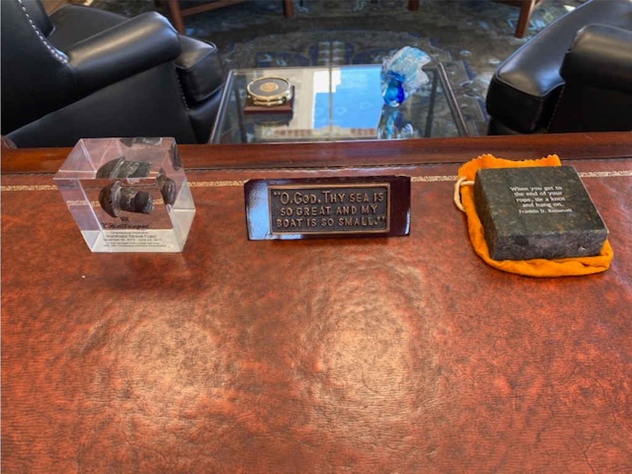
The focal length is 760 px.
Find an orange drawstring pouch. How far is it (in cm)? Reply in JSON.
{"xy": [519, 265], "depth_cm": 75.8}
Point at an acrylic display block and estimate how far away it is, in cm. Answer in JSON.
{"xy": [128, 194], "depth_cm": 75.0}
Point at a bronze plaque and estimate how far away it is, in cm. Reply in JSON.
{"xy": [328, 208], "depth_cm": 79.1}
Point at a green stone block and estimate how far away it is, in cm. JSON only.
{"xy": [537, 213], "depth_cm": 76.1}
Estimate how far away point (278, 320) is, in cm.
73.7
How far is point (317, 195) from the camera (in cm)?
78.5
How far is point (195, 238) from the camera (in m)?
0.82
